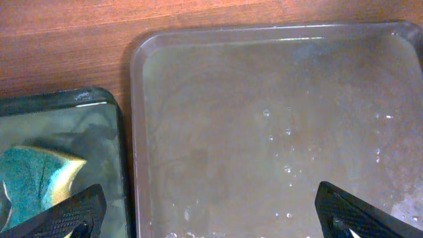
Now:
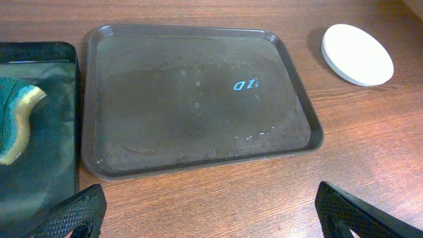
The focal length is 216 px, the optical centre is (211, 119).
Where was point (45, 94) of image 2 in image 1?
[84, 162]
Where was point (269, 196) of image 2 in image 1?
out of view
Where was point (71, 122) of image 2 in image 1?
[121, 201]
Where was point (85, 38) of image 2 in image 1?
[125, 57]
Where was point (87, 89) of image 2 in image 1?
[136, 152]
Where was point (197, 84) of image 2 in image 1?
[288, 132]
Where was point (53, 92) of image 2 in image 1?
[94, 154]
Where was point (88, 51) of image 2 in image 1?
[132, 86]
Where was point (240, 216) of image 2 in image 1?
out of view
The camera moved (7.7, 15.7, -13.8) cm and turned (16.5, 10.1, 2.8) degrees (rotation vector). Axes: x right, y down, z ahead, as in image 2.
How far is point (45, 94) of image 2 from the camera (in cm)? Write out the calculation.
Match in image 1: (84, 162)
Lens distortion: small
With the camera's turn undone = (84, 162) rotated by (-16.5, -10.1, -2.8) degrees = (10, 254)
Parallax in y = 254 - 94 = 160 px
Pixels from centre = 254 - 119 = 135 px
Depth = (focal length * move down - pixels from centre * move ahead) / parallax = (216 * 15.7 - 135 * (-13.8)) / 160 = (3391.2 - (-1863)) / 160 = 5254.2 / 160 = 32.8 cm
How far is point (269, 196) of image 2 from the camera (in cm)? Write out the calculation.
Match in image 1: out of view, so can't triangulate
Depth: about 33.8 cm
